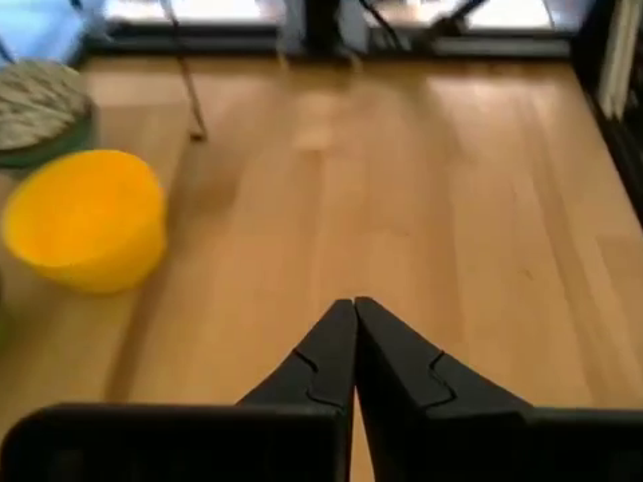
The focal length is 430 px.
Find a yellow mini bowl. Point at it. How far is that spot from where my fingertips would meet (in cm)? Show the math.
Where the fingertips would meet: at (341, 321), depth ≈ 11.0 cm
Yellow mini bowl: at (85, 216), depth ≈ 37.3 cm
Ahead = object depth - fingertip depth = 37.3 - 11.0 = 26.3 cm
Right of the fingertips ≈ -19.7 cm
Down from the fingertips ≈ -4.4 cm
Straight-line distance = sqrt(ahead^2 + right^2 + down^2) = sqrt(26.3^2 + (-19.7)^2 + (-4.4)^2) = 33.2 cm
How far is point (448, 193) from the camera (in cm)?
50.0
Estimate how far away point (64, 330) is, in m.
0.359
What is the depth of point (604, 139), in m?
0.562
